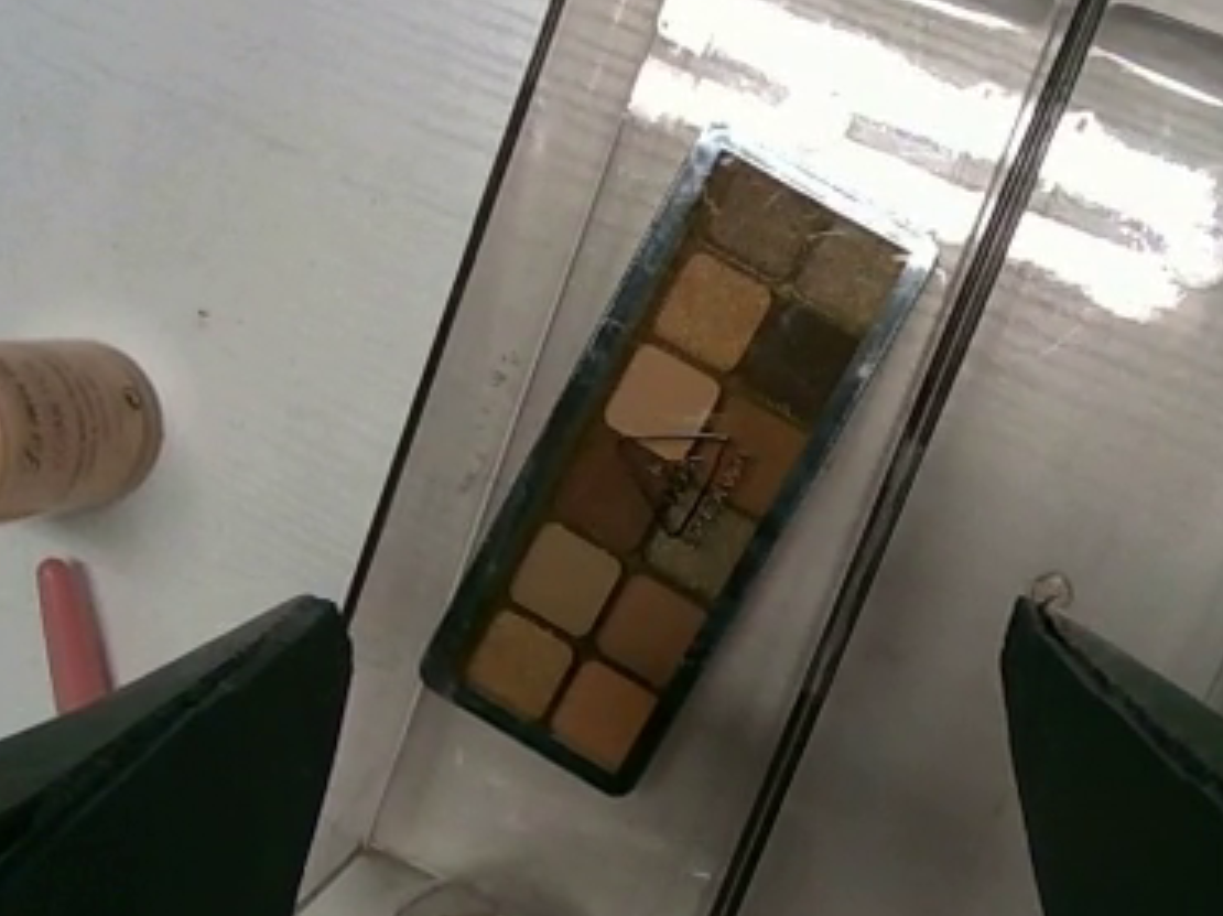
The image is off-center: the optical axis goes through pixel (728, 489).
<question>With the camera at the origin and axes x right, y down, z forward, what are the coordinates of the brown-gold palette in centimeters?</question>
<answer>(0.8, -4.0, 25.7)</answer>
